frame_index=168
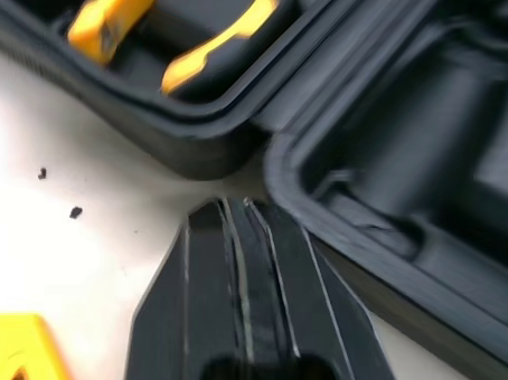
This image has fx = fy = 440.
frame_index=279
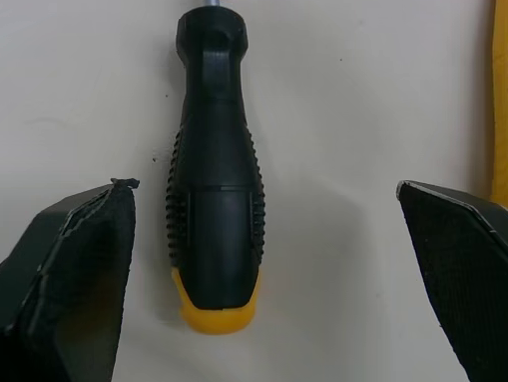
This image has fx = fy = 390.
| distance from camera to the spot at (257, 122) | 4.5 inches |
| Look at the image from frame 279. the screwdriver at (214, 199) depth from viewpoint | 3.7 inches |
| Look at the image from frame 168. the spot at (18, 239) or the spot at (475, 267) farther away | The spot at (18, 239) |
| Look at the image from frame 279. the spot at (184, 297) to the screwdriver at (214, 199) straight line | 1.0 inches |
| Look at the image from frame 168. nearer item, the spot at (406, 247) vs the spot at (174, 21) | The spot at (406, 247) |
